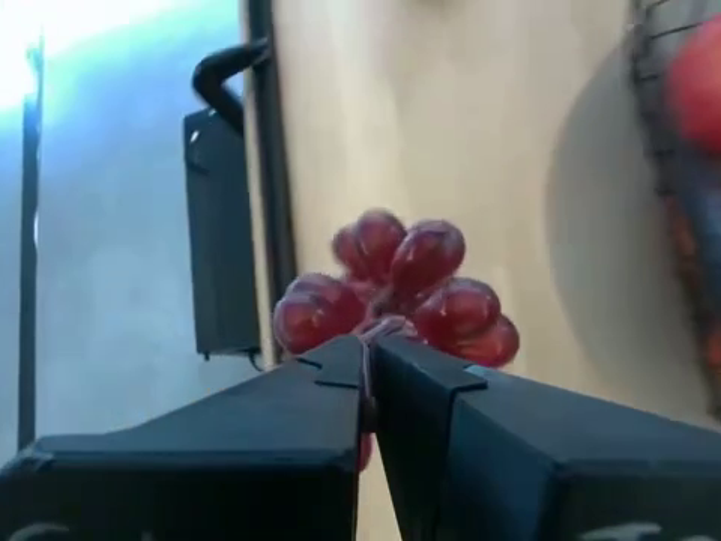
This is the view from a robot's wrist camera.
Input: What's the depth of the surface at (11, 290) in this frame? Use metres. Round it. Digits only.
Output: 1.6
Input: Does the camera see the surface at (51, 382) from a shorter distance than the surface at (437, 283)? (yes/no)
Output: No.
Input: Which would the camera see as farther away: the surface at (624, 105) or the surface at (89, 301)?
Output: surface at (89, 301)
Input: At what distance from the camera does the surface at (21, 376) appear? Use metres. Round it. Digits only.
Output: 1.5
